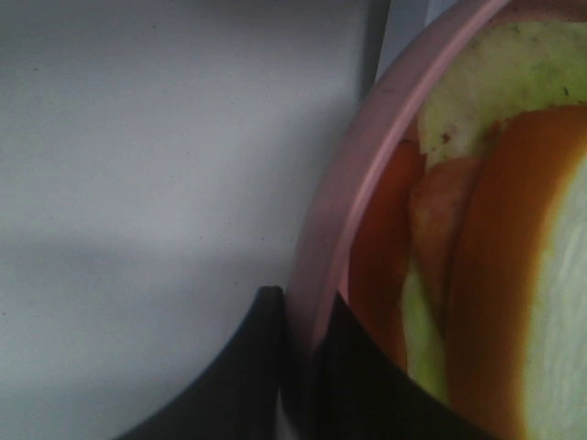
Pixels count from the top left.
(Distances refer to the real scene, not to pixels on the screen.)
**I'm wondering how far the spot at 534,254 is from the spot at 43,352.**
7.1 inches.

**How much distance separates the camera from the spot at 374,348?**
3.4 inches.

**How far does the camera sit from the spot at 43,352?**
7.3 inches.

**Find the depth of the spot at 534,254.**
3.7 inches.

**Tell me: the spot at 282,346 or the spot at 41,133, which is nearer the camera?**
The spot at 282,346.

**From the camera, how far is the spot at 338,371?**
3.1 inches.

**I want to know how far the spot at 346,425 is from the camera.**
2.5 inches.

